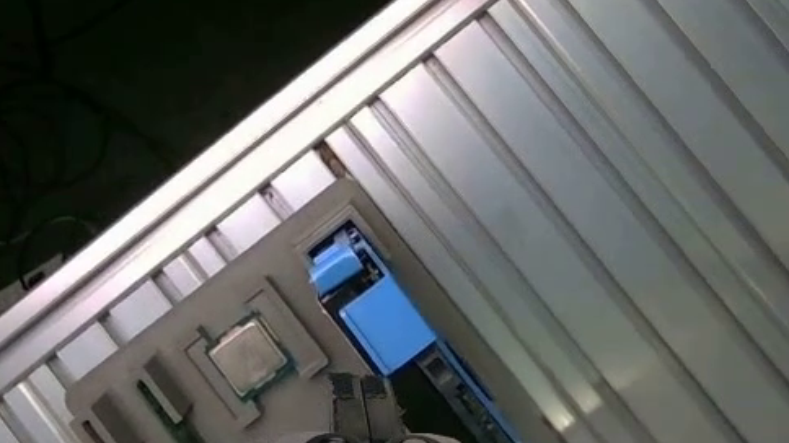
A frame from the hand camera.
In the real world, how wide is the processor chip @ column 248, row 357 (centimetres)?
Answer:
About 3.3 cm.
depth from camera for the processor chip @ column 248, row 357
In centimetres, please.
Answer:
About 34.9 cm.
